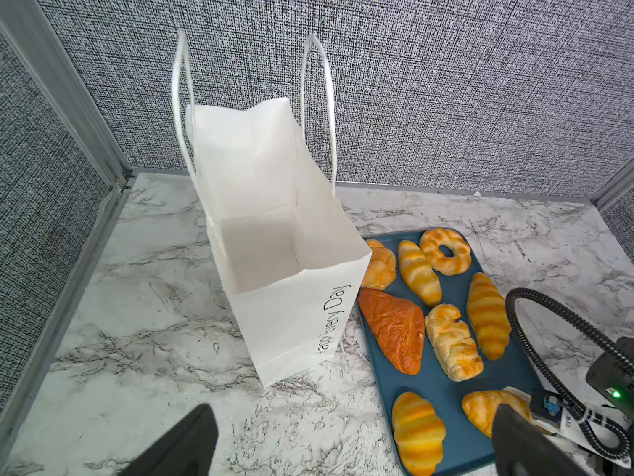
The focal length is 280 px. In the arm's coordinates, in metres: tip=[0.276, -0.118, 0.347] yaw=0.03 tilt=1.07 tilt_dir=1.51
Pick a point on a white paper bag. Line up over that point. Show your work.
White paper bag: pixel (309, 279)
Spot straight below the gripper: (304, 455)
Offset right in the image ~ -0.015 m
Offset up in the image ~ 0.097 m
Image right, in the arm's axes = (cos(yaw), sin(yaw)) = (cos(0.03), sin(0.03)) = (1.000, 0.030)
Image up, in the arm's axes = (-sin(yaw), cos(yaw)) = (-0.030, 1.000)
Move = offset right * image right + offset up * image up = -0.015 * (1.000, 0.030) + 0.097 * (-0.030, 1.000) = (-0.018, 0.097) m
Target = tip + move = (0.276, -0.118) + (-0.018, 0.097) = (0.258, -0.021) m
Distance to move = sqrt((-0.018)**2 + 0.097**2) = 0.099 m
Lined up already (within 0.02 m)? 0.099 >= 0.02, so no
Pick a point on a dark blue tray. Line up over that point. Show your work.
Dark blue tray: pixel (466, 444)
Spot straight below the gripper: (304, 455)
Offset right in the image ~ 0.230 m
Offset up in the image ~ 0.011 m
Image right, in the arm's axes = (cos(yaw), sin(yaw)) = (cos(0.03), sin(0.03)) = (1.000, 0.030)
Image up, in the arm's axes = (-sin(yaw), cos(yaw)) = (-0.030, 1.000)
Move = offset right * image right + offset up * image up = 0.230 * (1.000, 0.030) + 0.011 * (-0.030, 1.000) = (0.230, 0.018) m
Target = tip + move = (0.276, -0.118) + (0.230, 0.018) = (0.506, -0.100) m
Distance to move = sqrt(0.230**2 + 0.018**2) = 0.231 m
Lined up already (within 0.02 m)? 0.231 >= 0.02, so no
